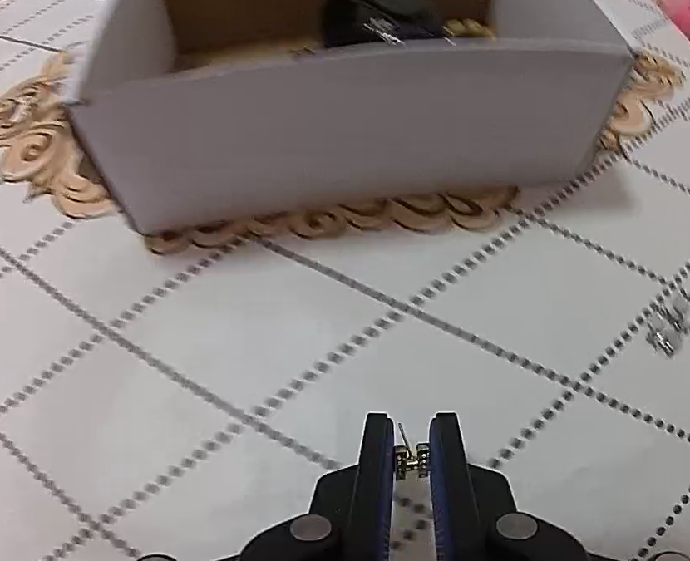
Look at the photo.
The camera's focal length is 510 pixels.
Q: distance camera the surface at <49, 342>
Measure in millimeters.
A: It's 166 millimeters away.
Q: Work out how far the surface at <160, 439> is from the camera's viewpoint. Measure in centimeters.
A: That's 15.0 centimeters.
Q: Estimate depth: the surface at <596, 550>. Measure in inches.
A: The camera is 5.0 inches from the surface at <596, 550>.
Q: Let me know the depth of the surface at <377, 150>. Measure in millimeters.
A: 163 millimeters.
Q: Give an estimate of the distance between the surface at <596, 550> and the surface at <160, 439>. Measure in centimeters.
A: Around 14.1 centimeters.
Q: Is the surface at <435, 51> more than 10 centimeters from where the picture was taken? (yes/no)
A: yes
